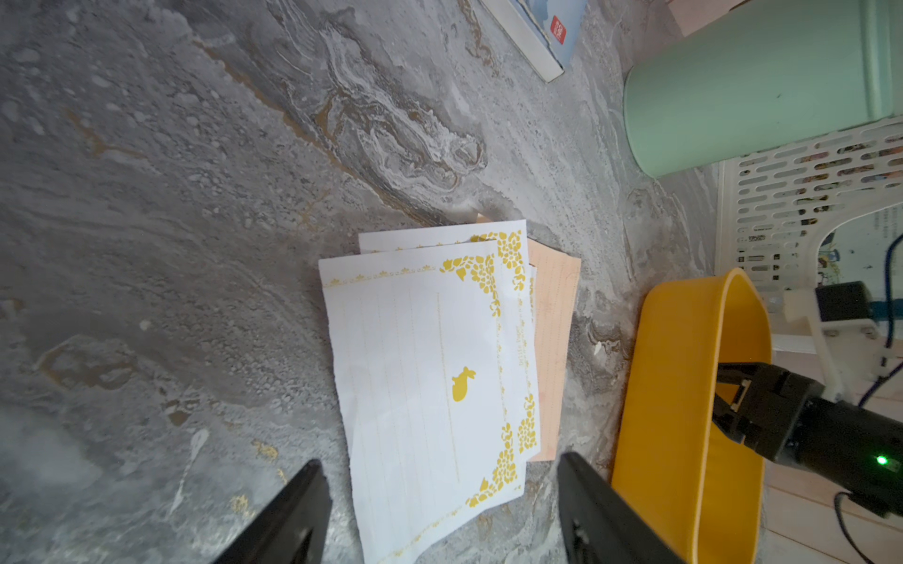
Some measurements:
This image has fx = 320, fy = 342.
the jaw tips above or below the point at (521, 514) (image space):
above
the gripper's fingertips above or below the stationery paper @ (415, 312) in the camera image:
below
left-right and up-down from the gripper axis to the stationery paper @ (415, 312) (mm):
left: 14, up: 6
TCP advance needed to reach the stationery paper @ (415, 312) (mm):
74
